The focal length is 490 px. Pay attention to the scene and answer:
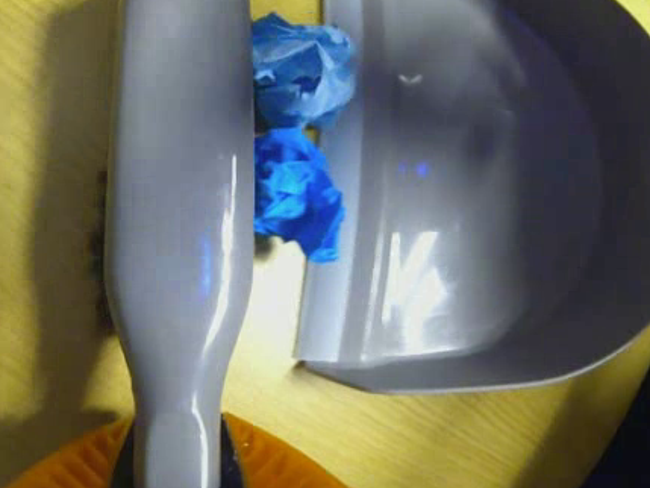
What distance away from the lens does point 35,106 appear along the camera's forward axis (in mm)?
138

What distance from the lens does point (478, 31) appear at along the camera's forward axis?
0.213 metres

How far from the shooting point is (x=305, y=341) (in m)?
0.178

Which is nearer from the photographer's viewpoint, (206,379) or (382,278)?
(206,379)

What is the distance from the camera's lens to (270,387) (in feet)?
0.581

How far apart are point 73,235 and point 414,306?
0.434 feet

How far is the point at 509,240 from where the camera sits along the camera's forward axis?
0.213 meters

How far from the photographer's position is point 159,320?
97mm

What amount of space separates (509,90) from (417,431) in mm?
185

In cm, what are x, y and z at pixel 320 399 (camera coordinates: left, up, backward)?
(-0.1, -7.0, -18.7)

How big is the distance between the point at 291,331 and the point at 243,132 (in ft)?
0.317

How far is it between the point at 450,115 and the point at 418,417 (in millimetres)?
151

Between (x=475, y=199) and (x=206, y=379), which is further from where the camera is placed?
(x=475, y=199)

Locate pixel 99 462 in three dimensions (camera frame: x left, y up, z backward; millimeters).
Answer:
(50, -62, -97)

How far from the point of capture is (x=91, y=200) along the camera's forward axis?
0.147 metres

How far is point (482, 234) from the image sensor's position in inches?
8.15

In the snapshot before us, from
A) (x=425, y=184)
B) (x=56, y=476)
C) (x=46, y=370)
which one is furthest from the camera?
(x=425, y=184)

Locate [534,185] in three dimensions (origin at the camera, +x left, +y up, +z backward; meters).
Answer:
(-0.104, 0.029, -0.221)

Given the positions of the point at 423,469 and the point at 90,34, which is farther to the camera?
the point at 423,469

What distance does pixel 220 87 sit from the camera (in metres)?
0.105

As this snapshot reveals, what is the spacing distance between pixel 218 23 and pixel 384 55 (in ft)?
0.338

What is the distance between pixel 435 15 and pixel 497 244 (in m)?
0.121

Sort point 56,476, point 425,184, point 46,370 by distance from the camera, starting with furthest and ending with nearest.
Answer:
1. point 425,184
2. point 46,370
3. point 56,476
